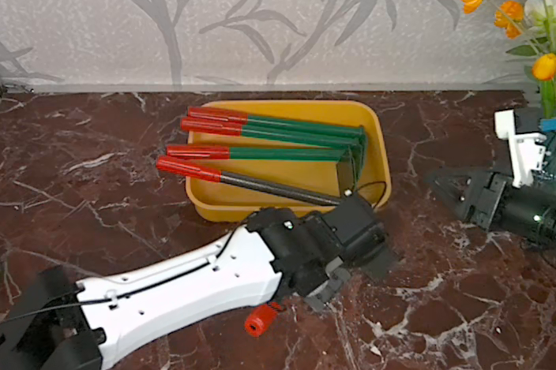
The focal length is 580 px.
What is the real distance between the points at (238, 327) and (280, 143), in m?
0.345
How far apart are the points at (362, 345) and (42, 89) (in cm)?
83.6
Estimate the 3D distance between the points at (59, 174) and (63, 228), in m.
0.121
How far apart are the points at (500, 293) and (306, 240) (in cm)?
53.8
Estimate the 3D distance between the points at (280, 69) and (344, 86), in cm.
14.5
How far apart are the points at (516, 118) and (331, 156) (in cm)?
46.4
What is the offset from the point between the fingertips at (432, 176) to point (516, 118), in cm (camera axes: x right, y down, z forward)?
7.4, -7.0, -6.9
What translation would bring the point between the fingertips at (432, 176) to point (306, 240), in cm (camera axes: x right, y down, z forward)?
-17.6, 5.2, -16.6
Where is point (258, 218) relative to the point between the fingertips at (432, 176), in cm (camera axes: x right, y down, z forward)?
-22.3, 3.1, -16.1
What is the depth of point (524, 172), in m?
0.664
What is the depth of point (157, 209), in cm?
104.8
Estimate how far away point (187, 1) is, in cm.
112.0
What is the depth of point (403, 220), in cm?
103.9
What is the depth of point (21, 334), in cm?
46.8
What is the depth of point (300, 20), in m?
1.150
